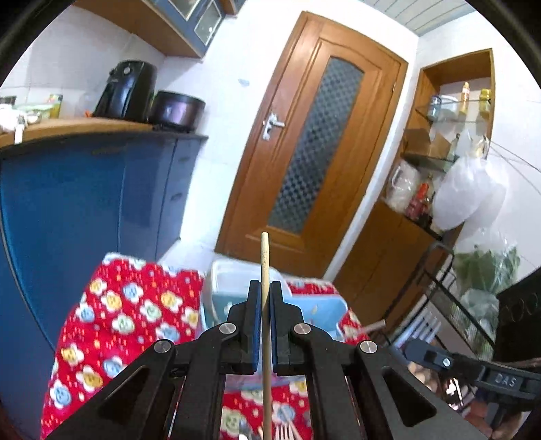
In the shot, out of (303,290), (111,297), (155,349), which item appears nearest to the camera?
(155,349)

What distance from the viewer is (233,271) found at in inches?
14.45

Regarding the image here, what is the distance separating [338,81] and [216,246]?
4.743ft

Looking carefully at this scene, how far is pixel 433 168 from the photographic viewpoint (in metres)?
0.927

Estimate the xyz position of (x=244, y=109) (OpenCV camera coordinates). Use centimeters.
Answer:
(-15.9, -70.5, 121.2)

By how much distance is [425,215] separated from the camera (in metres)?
0.890

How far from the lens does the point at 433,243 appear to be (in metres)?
0.428

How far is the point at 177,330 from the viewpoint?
277mm

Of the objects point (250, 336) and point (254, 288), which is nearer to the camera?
point (250, 336)

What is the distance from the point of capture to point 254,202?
1.400 meters

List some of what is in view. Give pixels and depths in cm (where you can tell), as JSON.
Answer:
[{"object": "wooden door", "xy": [313, 161], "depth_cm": 131.9}, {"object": "pot", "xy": [177, 109], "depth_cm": 92.6}, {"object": "air fryer", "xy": [126, 90], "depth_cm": 57.8}, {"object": "wooden chopstick", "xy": [264, 264]}]

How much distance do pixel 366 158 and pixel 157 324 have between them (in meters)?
1.455

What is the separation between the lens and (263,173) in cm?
133.4

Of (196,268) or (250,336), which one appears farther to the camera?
(196,268)

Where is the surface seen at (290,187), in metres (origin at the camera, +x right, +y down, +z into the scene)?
(0.131, -0.215, 1.377)

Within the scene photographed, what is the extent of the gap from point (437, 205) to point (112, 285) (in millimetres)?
952

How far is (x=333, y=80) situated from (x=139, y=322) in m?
1.511

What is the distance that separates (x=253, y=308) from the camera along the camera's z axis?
8.8 centimetres
